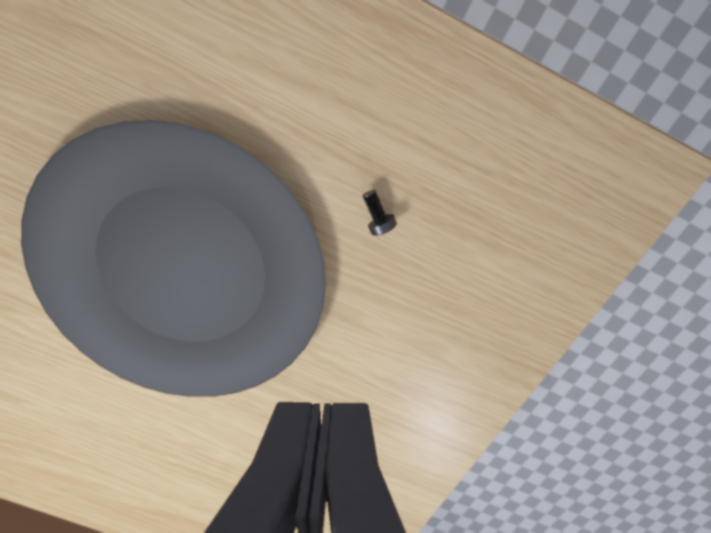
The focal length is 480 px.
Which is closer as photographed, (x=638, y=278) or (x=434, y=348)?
(x=434, y=348)

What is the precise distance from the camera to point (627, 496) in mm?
1389

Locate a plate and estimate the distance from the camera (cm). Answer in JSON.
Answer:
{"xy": [172, 259], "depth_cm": 40.6}

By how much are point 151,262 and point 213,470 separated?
0.248m

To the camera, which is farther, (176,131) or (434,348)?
(434,348)

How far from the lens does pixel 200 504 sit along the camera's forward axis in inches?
21.21

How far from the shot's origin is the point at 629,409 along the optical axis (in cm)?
125.6

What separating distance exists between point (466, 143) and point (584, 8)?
2.384 ft

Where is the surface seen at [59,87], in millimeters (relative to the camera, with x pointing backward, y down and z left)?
(-355, -133, 220)

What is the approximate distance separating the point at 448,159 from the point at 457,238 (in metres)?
0.066

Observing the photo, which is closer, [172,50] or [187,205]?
[172,50]

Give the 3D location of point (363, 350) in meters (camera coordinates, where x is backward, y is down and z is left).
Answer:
(-0.442, 0.077, -0.008)

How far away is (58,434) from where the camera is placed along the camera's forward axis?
19.80 inches

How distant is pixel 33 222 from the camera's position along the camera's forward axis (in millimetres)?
384

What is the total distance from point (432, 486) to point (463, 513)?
1.095 metres

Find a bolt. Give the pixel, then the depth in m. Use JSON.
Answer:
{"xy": [378, 214], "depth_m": 0.368}

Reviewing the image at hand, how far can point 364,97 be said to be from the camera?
1.144 feet

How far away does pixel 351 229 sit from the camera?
15.44 inches

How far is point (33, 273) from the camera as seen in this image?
0.403 meters
